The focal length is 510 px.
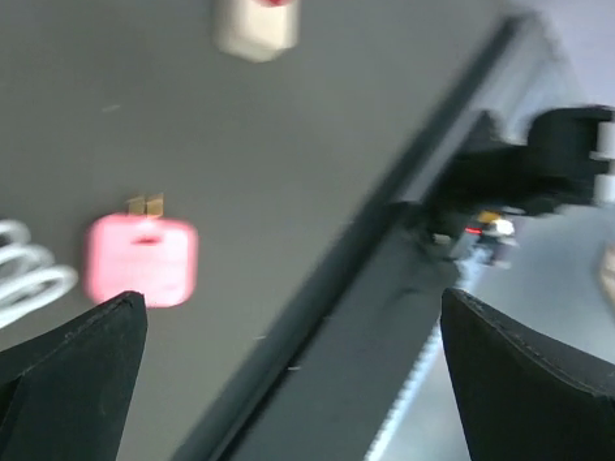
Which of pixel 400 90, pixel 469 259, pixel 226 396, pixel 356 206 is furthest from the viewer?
pixel 469 259

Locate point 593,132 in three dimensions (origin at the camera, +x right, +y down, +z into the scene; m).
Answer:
(0.236, -0.081, 0.427)

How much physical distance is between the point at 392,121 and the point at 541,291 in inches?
12.55

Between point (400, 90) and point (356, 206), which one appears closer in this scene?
point (356, 206)

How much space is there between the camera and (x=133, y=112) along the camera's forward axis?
1.097 ft

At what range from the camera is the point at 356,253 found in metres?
0.465

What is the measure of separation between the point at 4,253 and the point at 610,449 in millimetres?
276

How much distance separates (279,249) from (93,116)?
0.550ft

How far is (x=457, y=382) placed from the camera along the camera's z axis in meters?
0.133

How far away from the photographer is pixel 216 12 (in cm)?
38.0

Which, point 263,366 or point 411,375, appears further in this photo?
point 411,375

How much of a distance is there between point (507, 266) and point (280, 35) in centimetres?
39.0

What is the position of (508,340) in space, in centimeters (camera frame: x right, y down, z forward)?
(4.0, 2.2, 10.3)

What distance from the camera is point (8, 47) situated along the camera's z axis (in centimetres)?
28.9

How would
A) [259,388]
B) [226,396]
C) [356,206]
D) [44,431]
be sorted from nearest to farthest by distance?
[44,431]
[226,396]
[259,388]
[356,206]

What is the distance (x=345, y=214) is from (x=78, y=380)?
363 mm

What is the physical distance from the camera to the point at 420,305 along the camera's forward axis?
0.500 metres

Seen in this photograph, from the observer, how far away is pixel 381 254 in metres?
0.473

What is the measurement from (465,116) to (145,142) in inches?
14.83

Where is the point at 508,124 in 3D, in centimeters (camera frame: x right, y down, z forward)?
(24.4, -12.9, 62.7)

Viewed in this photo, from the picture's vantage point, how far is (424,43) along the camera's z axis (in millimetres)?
537

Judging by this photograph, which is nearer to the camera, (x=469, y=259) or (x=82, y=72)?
(x=82, y=72)

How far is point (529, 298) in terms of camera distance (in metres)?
0.631
